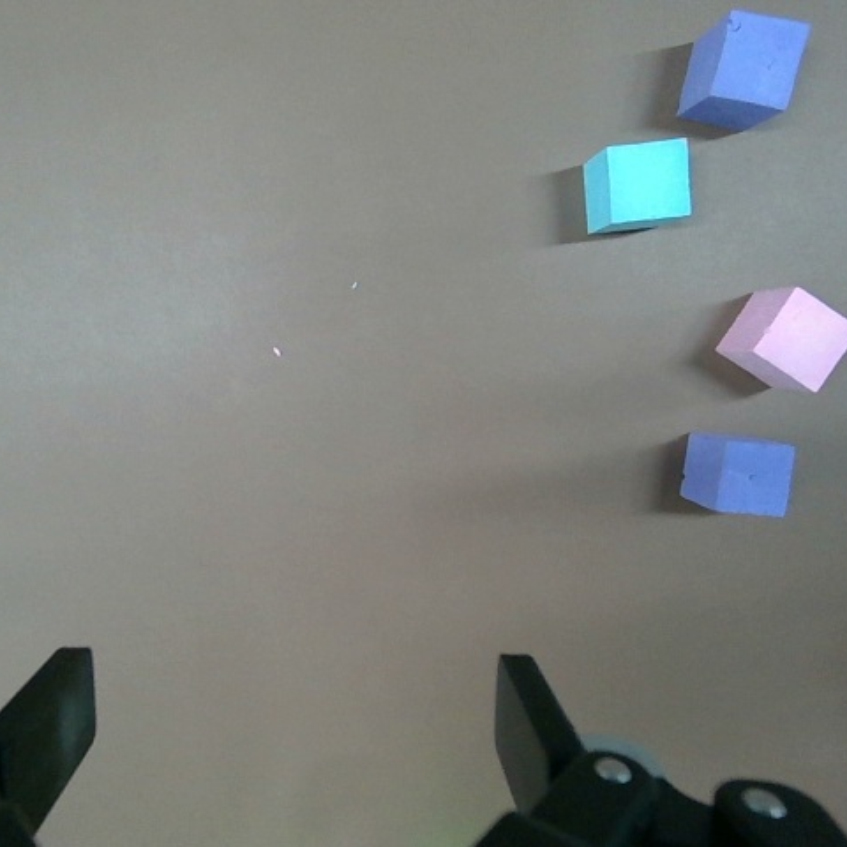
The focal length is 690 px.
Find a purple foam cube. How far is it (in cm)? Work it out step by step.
Pixel: (743, 66)
Edges: (690, 56), (793, 82)
Apparent size = √((793 - 690)² + (82 - 56)²) = 106 px
True size ≈ 8.0 cm
Distance from the camera = focal length × true size / apparent size = 690 × 8.0 / 106 = 52.1 cm
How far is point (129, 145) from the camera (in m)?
0.581
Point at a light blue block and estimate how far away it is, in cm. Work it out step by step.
Pixel: (637, 184)
Edges: (633, 145), (642, 228)
Apparent size = √((642 - 633)² + (228 - 145)²) = 83 px
True size ≈ 6.2 cm
Distance from the camera = focal length × true size / apparent size = 690 × 6.2 / 83 = 51.5 cm
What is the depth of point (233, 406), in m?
0.610
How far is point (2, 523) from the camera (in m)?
0.628
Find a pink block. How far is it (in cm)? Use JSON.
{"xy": [789, 339], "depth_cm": 53.8}
